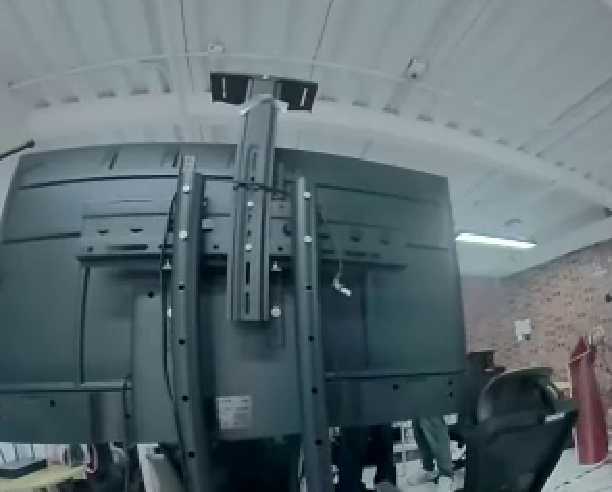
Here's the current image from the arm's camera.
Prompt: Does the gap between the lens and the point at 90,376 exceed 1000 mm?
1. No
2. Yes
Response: 1.

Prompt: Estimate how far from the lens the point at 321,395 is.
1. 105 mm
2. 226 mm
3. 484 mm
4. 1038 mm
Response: 3.

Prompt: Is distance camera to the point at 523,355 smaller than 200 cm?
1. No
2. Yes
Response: 1.

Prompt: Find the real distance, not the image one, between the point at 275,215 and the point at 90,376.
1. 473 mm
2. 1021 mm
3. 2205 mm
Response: 1.

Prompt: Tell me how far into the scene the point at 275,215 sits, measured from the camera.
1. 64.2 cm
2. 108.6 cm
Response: 1.

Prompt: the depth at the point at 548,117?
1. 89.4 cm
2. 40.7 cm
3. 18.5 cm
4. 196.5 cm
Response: 4.

